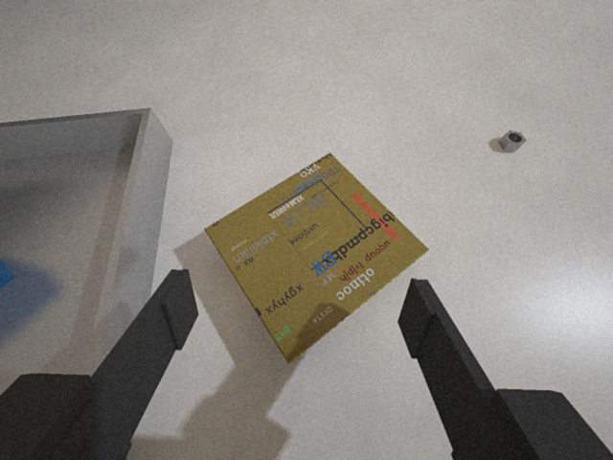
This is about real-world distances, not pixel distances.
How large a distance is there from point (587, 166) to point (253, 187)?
22.8 cm

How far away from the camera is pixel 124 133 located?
0.578 ft

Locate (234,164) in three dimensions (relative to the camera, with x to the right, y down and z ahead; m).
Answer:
(-0.052, -0.047, 0.182)

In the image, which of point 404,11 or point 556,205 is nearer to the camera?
point 556,205

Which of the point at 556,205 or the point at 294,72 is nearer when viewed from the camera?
the point at 556,205

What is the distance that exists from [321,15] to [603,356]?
1.112ft

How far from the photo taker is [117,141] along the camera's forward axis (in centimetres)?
18.1

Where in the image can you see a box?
(312, 252)

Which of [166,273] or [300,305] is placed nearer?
[300,305]

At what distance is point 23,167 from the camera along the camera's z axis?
0.182 metres

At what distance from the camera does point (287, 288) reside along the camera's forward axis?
0.118m

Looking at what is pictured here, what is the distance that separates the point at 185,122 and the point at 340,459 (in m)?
0.233

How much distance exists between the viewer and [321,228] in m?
0.131

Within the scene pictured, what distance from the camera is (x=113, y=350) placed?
61 millimetres

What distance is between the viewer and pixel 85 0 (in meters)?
0.287

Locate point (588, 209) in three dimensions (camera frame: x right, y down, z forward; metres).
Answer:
(0.176, -0.013, 0.159)

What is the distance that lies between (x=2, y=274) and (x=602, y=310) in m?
0.325

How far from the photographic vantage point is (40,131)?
0.549 ft

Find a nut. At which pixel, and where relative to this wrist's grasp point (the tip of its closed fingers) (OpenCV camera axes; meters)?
[513,138], offset (0.150, -0.090, 0.086)
